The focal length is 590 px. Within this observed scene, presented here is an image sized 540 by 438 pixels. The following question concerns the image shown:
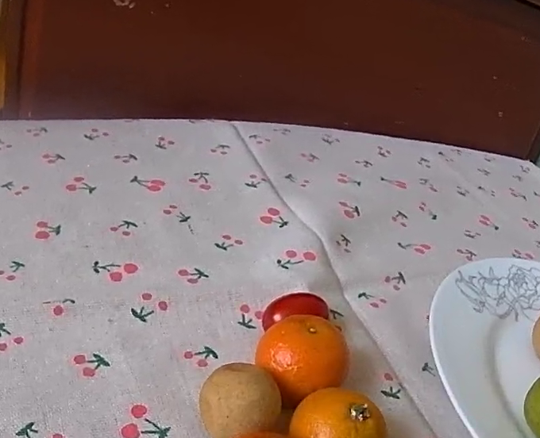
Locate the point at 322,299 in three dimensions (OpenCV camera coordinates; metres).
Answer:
(0.020, 0.031, 0.225)

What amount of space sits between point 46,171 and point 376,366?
189 mm

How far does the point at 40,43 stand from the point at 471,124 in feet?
1.103

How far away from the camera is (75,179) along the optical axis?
11.35 inches

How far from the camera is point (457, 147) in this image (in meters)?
0.467

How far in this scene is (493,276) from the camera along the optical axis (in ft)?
0.922

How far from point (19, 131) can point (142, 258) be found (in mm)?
134

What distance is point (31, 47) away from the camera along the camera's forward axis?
0.357m

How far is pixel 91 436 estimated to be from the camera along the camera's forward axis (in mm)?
165

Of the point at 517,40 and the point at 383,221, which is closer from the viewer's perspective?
the point at 383,221

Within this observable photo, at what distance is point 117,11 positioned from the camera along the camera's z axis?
35.7 centimetres

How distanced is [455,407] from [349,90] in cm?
28.5

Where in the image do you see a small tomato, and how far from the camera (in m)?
(294, 306), 0.217 m

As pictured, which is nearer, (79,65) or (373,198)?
(373,198)

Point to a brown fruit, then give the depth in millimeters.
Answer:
[240, 403], 166 millimeters

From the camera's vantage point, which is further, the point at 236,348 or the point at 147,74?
the point at 147,74

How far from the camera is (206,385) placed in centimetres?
17.4

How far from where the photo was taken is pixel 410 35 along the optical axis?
1.366 ft

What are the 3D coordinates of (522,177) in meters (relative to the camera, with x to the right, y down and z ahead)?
(0.206, -0.040, 0.459)
